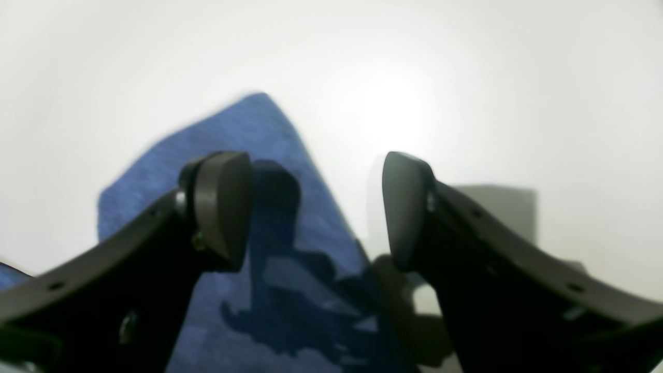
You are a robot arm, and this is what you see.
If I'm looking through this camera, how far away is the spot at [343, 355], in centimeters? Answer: 12.9 centimeters.
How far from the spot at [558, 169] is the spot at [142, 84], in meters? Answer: Roughly 0.192 meters.
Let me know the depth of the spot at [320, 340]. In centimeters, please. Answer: Around 13.1 centimeters.
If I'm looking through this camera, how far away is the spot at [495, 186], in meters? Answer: I'd say 0.105 meters.
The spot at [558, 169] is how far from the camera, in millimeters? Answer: Roughly 98 millimeters.
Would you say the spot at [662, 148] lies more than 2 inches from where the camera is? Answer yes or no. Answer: yes
